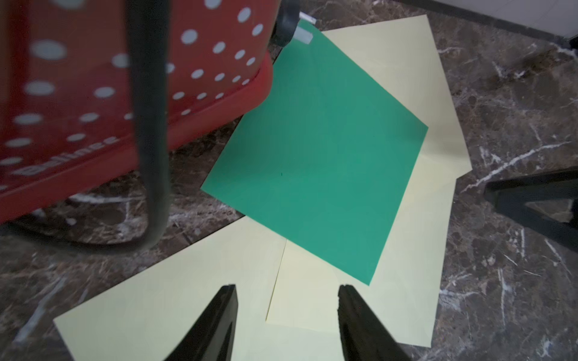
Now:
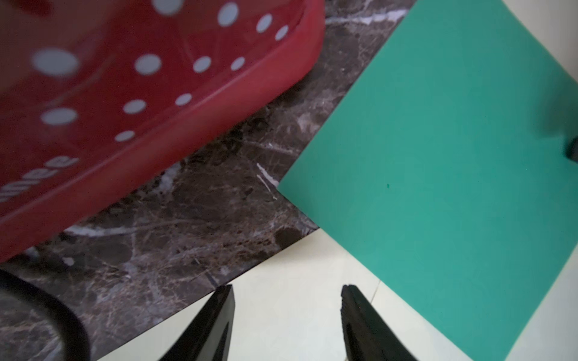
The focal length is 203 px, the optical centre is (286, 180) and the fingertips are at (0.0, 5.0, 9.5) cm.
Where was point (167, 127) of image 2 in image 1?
[171, 127]
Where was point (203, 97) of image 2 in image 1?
[196, 112]
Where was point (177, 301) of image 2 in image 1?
[159, 254]
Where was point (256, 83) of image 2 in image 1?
[227, 107]
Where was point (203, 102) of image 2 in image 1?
[195, 115]
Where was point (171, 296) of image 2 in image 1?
[154, 250]
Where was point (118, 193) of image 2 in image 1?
[126, 168]
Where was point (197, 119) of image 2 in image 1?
[190, 124]
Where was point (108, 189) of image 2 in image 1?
[123, 164]
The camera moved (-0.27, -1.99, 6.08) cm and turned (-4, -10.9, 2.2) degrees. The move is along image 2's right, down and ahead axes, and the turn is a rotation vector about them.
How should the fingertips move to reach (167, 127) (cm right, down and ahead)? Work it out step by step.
Same point in image 1: (171, 127)
Lens distortion: small
With the camera's turn undone = (171, 127) rotated by (4, 10.9, -2.2) degrees = (214, 120)
Parallax in x = 214 - 167 = 47 px
Pixels from centre = 214 - 286 = -72 px
Depth = (focal length × move right - pixels from centre × move ahead) / parallax = (203 × (-0.27) - (-72) × 6.08) / 47 = (-54.81 - (-437.76)) / 47 = 382.95 / 47 = 8.1 cm
Right of the camera = (x - centre x) × depth / focal length = (167 - 286) × 8.1 / 203 = -4.7 cm
Down from the camera = (y - centre y) × depth / focal length = (127 - 180) × 8.1 / 203 = -2.1 cm
Offset = (right, down, depth) - fingertips = (-4.7, -2.1, 8.1) - (0.0, 5.0, 9.5) = (-4.7, -7.1, -1.4) cm
If I closed now, would that point be between the fingertips? no
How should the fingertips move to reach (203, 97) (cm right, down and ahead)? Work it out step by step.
Same point in image 1: (196, 112)
Lens distortion: small
With the camera's turn undone = (196, 112) rotated by (4, 10.9, -2.2) degrees = (235, 103)
Parallax in x = 235 - 203 = 32 px
Pixels from centre = 235 - 286 = -51 px
Depth = (focal length × move right - pixels from centre × move ahead) / parallax = (203 × (-0.27) - (-51) × 6.08) / 32 = (-54.81 - (-310.08)) / 32 = 255.27 / 32 = 8.0 cm
Right of the camera ≈ -3.3 cm
Down from the camera ≈ -3.1 cm
Offset = (right, down, depth) - fingertips = (-3.3, -3.1, 8.0) - (0.0, 5.0, 9.5) = (-3.3, -8.1, -1.5) cm
If I closed now, would that point be between the fingertips? no
